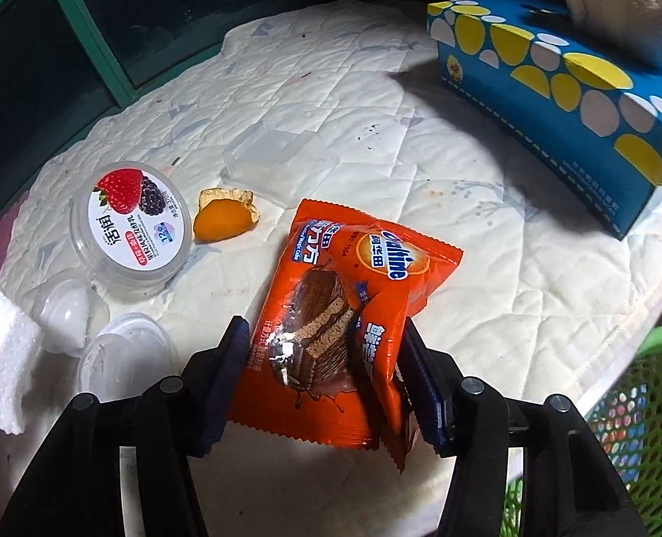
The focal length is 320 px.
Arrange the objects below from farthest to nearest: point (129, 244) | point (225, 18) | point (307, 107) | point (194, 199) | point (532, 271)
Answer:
point (225, 18), point (307, 107), point (194, 199), point (129, 244), point (532, 271)

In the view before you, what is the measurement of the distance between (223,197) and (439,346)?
0.557 ft

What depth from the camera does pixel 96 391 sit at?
0.13 meters

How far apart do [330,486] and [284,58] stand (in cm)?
47.8

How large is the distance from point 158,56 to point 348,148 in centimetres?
55.8

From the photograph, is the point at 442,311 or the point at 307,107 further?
the point at 307,107

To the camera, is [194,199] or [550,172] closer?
[550,172]

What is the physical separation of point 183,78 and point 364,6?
0.36 metres

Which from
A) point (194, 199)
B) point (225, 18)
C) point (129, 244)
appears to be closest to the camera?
point (129, 244)

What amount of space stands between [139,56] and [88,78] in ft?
0.40

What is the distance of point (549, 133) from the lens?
0.15m

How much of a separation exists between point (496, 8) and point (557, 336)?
0.772 feet

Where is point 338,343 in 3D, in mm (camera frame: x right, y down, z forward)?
(3, 27, 114)

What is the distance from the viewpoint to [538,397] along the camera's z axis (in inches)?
4.52

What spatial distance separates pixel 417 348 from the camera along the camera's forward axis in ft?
0.32

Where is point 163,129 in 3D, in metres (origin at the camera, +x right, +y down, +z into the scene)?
(-0.224, -0.182, 0.350)

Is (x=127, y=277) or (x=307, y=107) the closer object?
(x=127, y=277)

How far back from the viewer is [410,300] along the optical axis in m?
0.11

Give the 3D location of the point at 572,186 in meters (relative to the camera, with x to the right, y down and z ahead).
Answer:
(0.160, -0.050, 0.159)

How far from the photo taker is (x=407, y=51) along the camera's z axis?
0.31 metres

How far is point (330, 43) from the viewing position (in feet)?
1.21

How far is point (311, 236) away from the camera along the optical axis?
5.48 inches

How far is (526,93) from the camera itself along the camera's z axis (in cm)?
15.2
